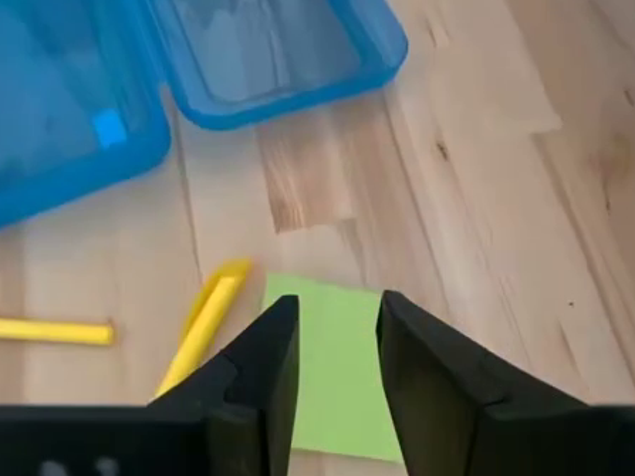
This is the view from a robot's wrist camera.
Please tell me the depth of the spot at pixel 112,364 as seen from the camera. Give it in mm. -> Approx. 225 mm
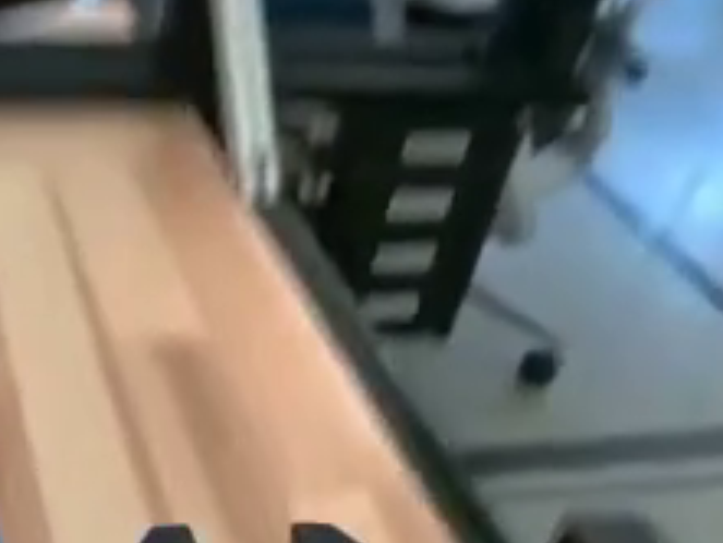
Please tell me the depth of the spot at pixel 374,348 as seen from the camera. Give it in mm. -> Approx. 480 mm
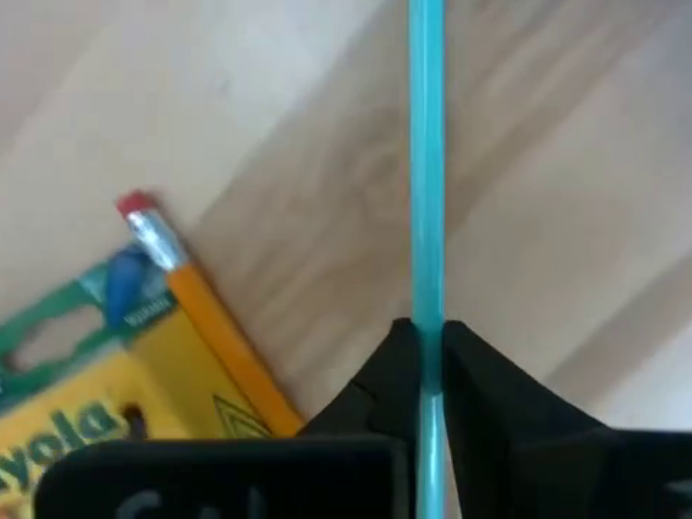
Please tell me the depth of the spot at pixel 224,61 as seen from the camera. Give it in mm. -> Approx. 110 mm
